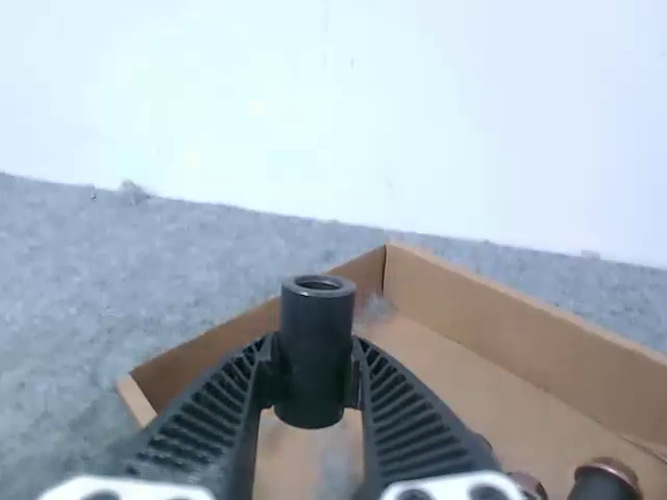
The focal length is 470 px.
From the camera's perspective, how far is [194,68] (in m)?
0.38

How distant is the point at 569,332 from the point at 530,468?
0.06 metres

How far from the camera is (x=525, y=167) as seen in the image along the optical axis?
1.072 feet

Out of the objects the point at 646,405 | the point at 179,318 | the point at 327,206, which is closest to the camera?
the point at 646,405

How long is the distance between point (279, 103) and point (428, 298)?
202 millimetres

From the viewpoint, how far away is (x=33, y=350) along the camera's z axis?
263 millimetres

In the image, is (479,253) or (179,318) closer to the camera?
(179,318)

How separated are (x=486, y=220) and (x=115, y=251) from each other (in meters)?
0.28

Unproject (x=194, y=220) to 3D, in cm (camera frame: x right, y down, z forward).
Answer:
(-13.0, -2.6, 41.0)

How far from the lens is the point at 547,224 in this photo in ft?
1.11

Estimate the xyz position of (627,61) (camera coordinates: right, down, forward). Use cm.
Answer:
(16.8, -11.1, 27.8)

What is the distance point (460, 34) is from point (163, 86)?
0.24 meters

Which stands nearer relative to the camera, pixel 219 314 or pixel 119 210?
pixel 219 314

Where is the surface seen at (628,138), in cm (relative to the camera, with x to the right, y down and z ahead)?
(17.9, -7.1, 29.7)

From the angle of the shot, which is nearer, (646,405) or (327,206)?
(646,405)

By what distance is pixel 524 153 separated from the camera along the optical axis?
323mm

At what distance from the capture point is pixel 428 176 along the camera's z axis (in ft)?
1.16

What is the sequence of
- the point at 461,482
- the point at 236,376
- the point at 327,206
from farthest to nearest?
the point at 327,206 > the point at 236,376 > the point at 461,482

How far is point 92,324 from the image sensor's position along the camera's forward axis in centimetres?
28.4

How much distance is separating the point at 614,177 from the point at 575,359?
0.16m

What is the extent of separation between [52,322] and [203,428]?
0.821 feet

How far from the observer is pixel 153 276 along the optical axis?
1.083ft

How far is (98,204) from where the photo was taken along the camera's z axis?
443 millimetres
